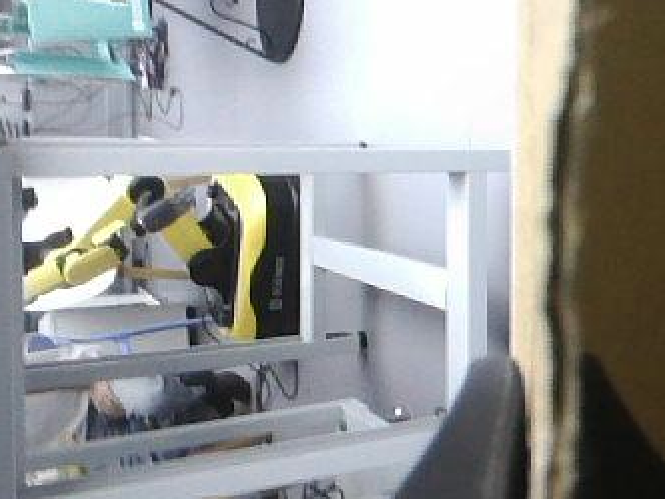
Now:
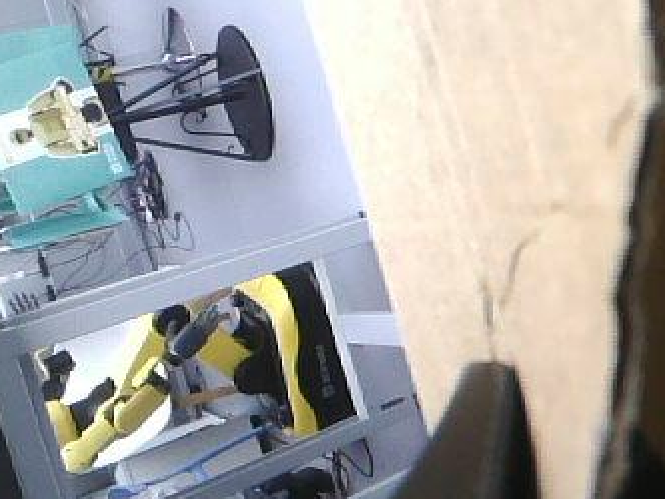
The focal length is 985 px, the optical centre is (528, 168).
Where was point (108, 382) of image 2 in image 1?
[67, 231]
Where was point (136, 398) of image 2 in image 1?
[92, 254]
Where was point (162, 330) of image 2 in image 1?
[135, 196]
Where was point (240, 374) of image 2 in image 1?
[196, 262]
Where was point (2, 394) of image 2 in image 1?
out of view
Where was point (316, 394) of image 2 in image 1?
[263, 304]
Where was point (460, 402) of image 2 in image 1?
on the gripper
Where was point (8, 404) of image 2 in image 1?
out of view
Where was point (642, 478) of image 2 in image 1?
on the gripper
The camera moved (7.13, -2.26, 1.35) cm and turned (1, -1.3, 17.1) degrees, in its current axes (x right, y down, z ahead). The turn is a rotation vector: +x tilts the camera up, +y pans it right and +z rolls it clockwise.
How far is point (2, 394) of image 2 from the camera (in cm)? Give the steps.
Match in image 1: out of view, so can't triangulate
Depth ≈ 155.6 cm
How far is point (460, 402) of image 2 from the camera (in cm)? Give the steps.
Match in image 1: it moves with the camera, so can't triangulate
Depth ≈ 10.2 cm
